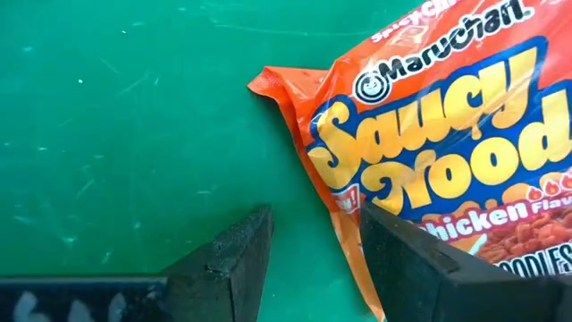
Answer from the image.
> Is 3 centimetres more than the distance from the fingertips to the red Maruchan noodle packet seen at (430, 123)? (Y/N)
N
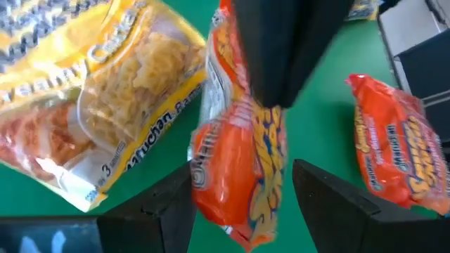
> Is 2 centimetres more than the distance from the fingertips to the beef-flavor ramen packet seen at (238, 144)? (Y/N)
N
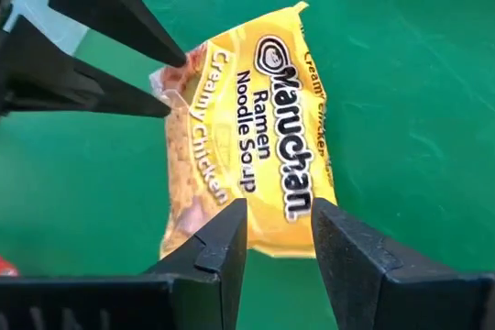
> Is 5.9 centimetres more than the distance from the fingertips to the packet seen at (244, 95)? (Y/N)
N
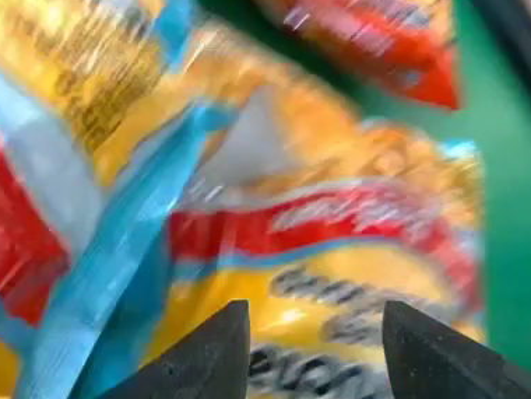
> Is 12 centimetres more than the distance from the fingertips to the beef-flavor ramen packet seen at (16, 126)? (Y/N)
Y
